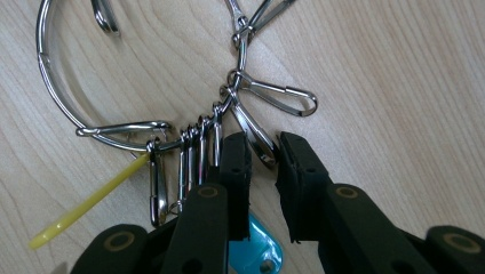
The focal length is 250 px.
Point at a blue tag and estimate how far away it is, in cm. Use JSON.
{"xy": [257, 244], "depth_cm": 11.1}
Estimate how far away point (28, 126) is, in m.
0.106
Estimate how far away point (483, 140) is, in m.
0.113
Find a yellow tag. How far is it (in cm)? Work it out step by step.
Pixel: (86, 205)
Opposite edges: (29, 248), (149, 157)
Span in pixels = √((149 - 29)² + (248 - 157)²) = 151 px
True span ≈ 6.7 cm
Depth = focal length × true span / span in pixels = 250 × 6.7 / 151 = 11.1 cm
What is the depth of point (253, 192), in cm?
11.3
